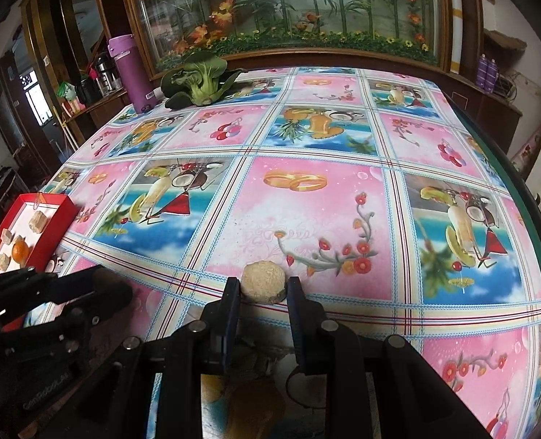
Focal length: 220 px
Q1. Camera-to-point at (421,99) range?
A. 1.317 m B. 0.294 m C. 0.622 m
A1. B.

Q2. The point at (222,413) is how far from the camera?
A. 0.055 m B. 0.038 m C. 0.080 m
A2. C.

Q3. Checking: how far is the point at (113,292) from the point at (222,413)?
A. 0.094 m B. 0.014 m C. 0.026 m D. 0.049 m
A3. A.

